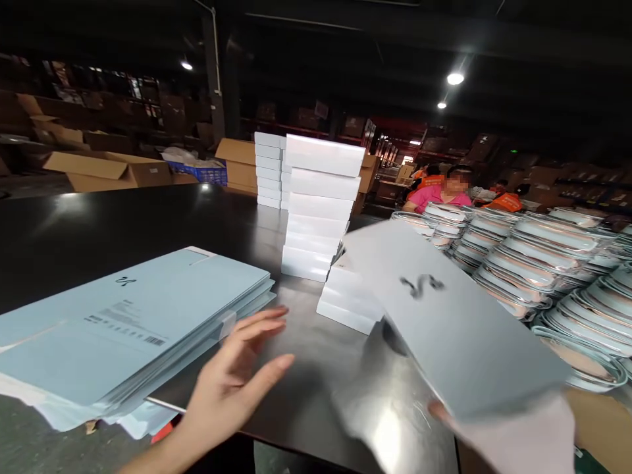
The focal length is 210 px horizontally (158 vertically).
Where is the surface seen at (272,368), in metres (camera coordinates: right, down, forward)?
(-0.037, 0.157, 0.198)

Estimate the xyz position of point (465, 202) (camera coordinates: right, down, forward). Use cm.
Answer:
(101.1, -31.3, 124.7)

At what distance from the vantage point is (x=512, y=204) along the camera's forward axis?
2.601 meters

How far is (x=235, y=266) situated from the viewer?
51.5cm

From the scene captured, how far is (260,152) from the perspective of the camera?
3.740ft

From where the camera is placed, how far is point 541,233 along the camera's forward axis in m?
0.368

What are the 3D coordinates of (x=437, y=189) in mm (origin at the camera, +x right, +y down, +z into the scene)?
(842, -444, 1322)

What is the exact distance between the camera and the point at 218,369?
0.200 metres

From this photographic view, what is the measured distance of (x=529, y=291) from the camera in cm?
39.5

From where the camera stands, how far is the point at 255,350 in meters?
0.261

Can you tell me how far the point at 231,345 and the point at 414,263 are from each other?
0.194 m

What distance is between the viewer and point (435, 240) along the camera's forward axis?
2.156 feet

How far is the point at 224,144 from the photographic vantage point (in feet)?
7.226
